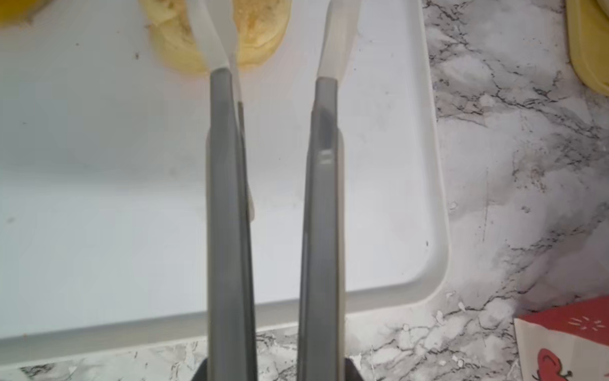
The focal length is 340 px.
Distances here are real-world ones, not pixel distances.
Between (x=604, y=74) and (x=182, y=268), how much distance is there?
35.7 cm

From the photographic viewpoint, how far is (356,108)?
238 millimetres

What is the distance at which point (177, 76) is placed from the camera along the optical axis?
20.3cm

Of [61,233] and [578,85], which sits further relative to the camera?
[578,85]

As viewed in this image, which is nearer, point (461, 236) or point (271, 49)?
point (271, 49)

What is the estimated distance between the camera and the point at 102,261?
18.5 cm

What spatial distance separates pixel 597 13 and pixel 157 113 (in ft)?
1.182

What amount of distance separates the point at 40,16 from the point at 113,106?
2.57 inches

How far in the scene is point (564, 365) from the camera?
0.766 ft

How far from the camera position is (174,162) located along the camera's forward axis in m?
0.200

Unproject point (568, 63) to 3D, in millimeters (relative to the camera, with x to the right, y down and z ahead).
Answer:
(211, -98, 295)

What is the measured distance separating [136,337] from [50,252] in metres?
0.067

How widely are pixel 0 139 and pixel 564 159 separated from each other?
0.391 metres

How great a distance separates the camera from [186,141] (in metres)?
0.203

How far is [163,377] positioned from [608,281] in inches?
13.19

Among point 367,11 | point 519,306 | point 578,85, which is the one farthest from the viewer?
point 578,85

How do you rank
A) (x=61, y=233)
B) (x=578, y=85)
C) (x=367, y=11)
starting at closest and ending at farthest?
(x=61, y=233) < (x=367, y=11) < (x=578, y=85)

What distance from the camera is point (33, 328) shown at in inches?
6.81

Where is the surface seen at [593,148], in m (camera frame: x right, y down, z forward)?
(0.230, -0.033, 0.296)

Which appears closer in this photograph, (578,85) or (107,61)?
(107,61)

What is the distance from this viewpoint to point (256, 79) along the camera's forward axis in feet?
0.716

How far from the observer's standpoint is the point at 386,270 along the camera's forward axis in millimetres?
236

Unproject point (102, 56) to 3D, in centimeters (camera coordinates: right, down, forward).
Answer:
(-12.3, -7.7, 19.1)
